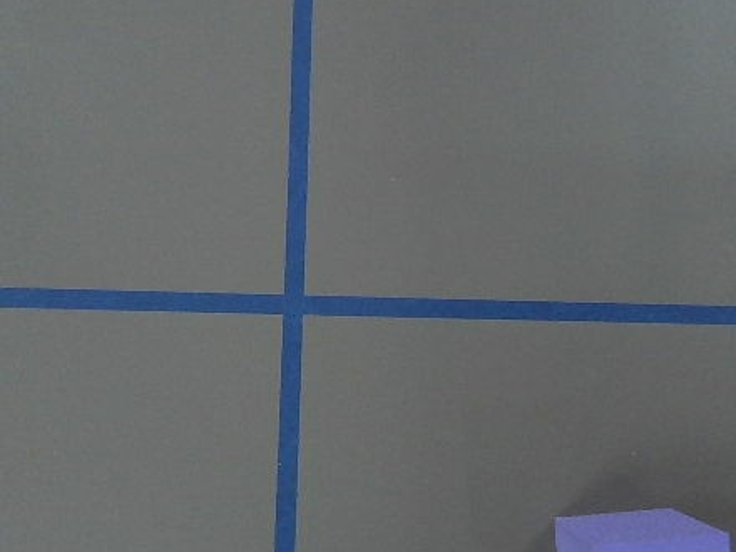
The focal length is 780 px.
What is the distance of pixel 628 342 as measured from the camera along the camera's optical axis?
395mm

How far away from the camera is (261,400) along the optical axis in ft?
1.264

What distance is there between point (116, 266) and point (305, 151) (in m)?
0.110

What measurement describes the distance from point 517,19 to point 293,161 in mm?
142

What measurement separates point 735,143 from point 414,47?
17.9 cm

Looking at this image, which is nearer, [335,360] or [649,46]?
[335,360]

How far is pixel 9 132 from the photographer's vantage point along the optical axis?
0.397m

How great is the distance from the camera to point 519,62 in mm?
411

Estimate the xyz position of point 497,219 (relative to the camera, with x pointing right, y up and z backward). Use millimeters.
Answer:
(67, 29, -401)

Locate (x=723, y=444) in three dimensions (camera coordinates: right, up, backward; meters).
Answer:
(0.183, -0.087, -0.391)

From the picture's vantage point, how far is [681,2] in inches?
16.46

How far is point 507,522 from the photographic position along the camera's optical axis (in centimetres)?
38.2

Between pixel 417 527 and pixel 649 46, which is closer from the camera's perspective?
pixel 417 527

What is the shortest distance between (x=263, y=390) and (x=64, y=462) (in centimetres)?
10.0

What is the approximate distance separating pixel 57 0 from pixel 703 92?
0.341 m

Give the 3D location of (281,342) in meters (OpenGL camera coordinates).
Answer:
(-0.043, -0.033, -0.389)

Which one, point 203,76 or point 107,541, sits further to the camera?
point 203,76

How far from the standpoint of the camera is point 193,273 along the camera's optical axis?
0.392 m

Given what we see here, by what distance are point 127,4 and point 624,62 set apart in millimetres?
262

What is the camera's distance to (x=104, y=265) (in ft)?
1.282

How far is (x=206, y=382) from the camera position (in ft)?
1.265
